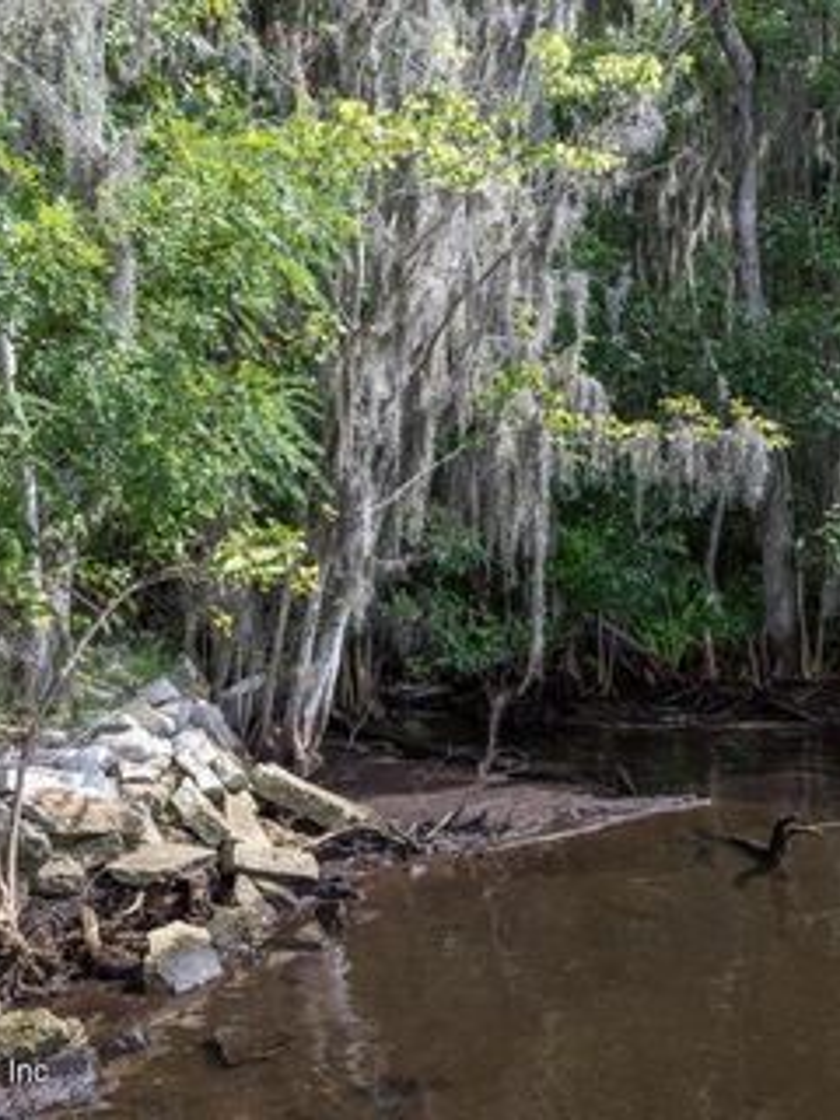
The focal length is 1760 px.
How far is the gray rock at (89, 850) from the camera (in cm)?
947.7
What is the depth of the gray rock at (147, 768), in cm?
1039.8
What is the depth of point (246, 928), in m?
9.438
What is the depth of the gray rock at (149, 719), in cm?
1120.3
